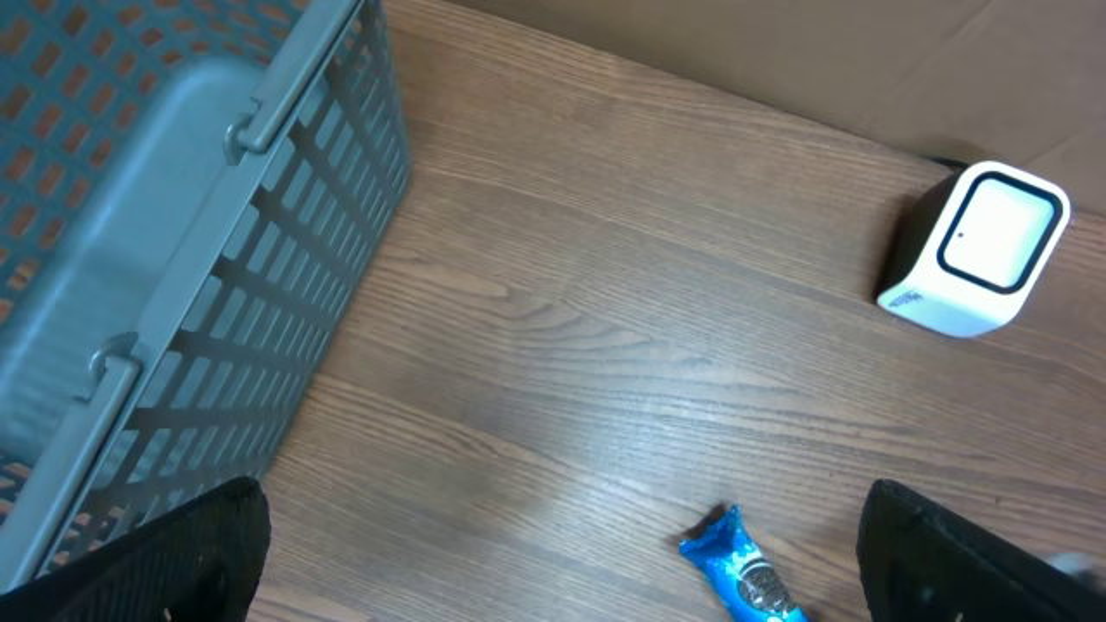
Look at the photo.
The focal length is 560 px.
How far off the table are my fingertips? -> 37.8 centimeters
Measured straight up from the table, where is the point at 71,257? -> 2.3 centimeters
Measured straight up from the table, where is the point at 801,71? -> 5.4 centimeters
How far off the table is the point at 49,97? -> 9.6 centimeters
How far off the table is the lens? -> 47.7 centimeters
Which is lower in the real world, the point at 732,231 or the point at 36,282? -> The point at 732,231
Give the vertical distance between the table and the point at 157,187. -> 1.7 centimeters
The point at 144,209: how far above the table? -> 1.7 centimeters
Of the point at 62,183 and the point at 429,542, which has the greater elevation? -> The point at 62,183
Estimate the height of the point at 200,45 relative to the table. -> 4.5 centimeters
